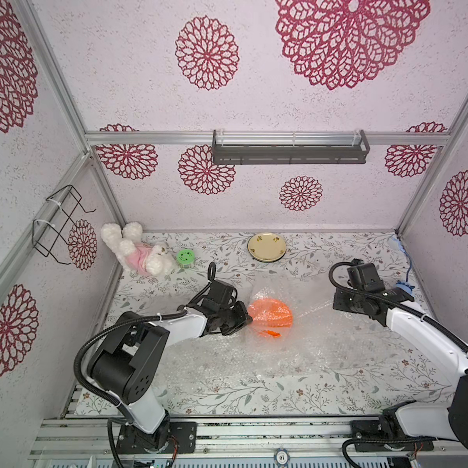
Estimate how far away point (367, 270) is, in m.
0.669
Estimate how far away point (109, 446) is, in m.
0.702
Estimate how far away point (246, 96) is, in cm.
85.8
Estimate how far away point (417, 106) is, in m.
0.888
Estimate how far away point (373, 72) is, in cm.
81.7
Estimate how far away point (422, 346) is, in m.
0.521
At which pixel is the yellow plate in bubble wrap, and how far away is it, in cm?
(266, 247), 116.0 cm
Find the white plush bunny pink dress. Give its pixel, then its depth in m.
(148, 259), 1.003 m
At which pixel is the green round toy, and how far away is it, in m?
(184, 256), 1.092 m
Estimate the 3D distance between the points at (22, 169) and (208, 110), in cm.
52.2
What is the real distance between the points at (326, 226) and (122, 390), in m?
1.033
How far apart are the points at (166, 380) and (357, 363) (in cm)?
57.4
